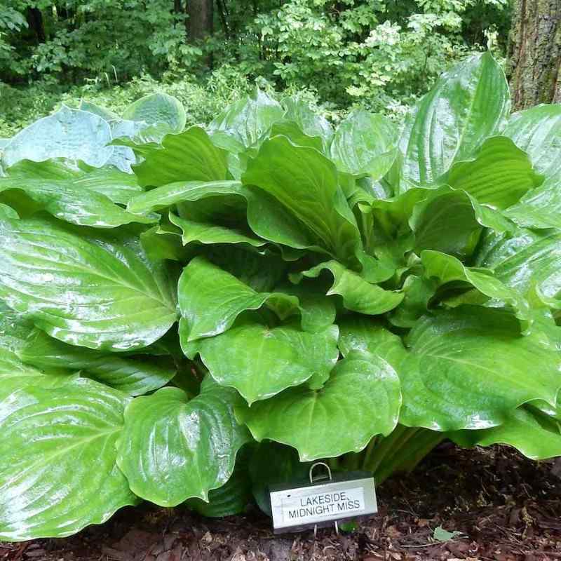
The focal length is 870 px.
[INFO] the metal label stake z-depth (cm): 73.1
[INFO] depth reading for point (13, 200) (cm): 76.3
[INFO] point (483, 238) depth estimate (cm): 82.7
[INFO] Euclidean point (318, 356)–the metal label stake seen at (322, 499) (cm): 12.9
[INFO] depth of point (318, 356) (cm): 69.3
